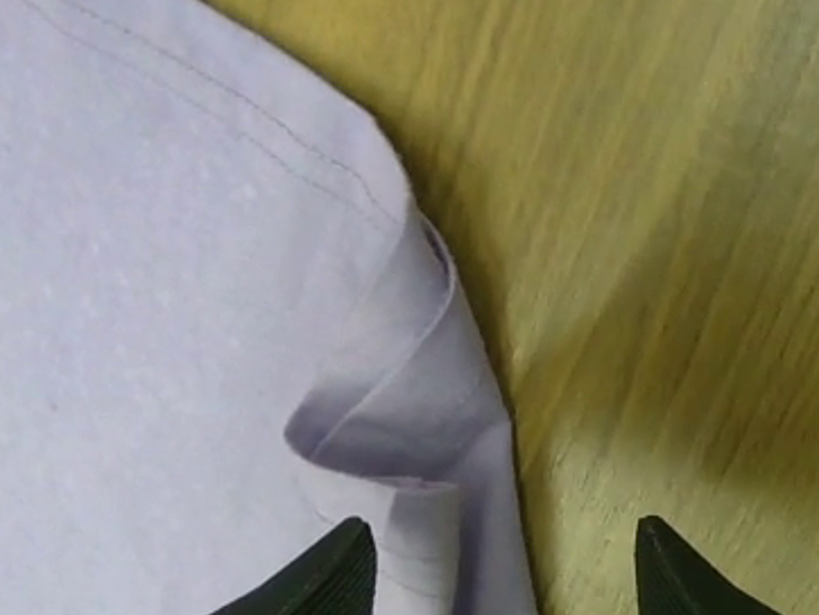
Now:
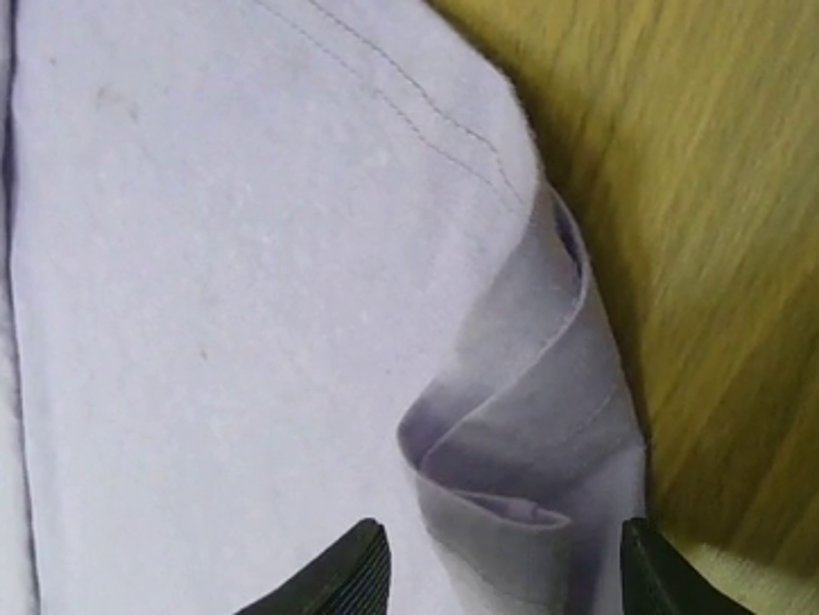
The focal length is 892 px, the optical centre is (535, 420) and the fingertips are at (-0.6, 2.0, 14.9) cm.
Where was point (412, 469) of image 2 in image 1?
[304, 463]
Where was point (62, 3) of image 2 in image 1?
out of view
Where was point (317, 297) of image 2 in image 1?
[183, 331]
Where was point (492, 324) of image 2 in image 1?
[374, 322]
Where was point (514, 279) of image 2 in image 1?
[393, 279]
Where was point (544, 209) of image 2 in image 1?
[413, 219]
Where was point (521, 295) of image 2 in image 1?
[401, 292]
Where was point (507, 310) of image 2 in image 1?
[388, 308]
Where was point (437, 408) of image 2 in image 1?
[320, 410]
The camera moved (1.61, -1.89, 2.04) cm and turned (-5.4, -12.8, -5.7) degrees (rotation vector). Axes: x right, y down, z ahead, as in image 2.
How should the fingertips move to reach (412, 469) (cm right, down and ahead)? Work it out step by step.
Match in image 1: (304, 463)
Lens distortion: small
Corrected for the turn = (304, 463) rotated by (5.4, 12.8, 5.7) degrees = (509, 366)
Parallax in y = 366 - 469 = -103 px
Pixels from centre = 366 - 420 = -54 px
Depth = (focal length · move down - pixels from centre · move ahead) / parallax = (892 · (-1.89) - (-54) · 2.04) / (-103) = (-1685.88 - (-110.16)) / (-103) = -1575.72 / (-103) = 15.3 cm
Right of the camera = (x - centre x) · depth / focal length = (412 - 535) · 15.3 / 892 = -2.1 cm
Down from the camera = (y - centre y) · depth / focal length = (469 - 420) · 15.3 / 892 = 0.8 cm
Offset = (right, down, depth) - fingertips = (-2.1, 0.8, 15.3) - (-0.6, 2.0, 14.9) = (-1.5, -1.2, 0.4) cm
Between the fingers? maybe
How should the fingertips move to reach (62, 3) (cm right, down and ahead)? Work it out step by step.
Match in image 1: out of view, so can't triangulate
Estimated depth ≈ 21.2 cm
Right of the camera ≈ -11.4 cm
Down from the camera ≈ -10.1 cm
Offset = (right, down, depth) - fingertips = (-11.4, -10.1, 21.2) - (-0.6, 2.0, 14.9) = (-10.8, -12.1, 6.3) cm
Between the fingers? no
